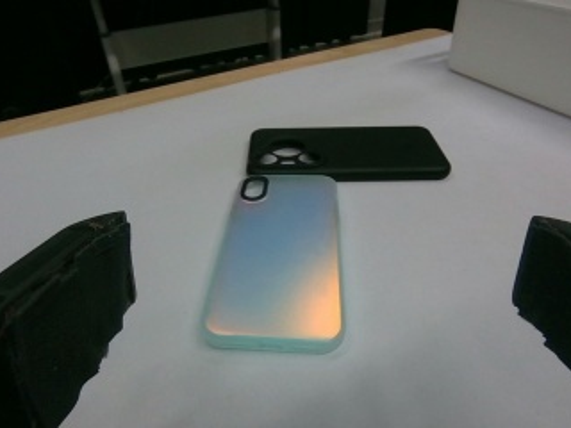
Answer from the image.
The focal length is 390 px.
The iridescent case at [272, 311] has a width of 0.072 metres.
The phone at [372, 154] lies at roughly 0.322 metres from the camera.
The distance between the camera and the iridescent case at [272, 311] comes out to 0.204 metres.
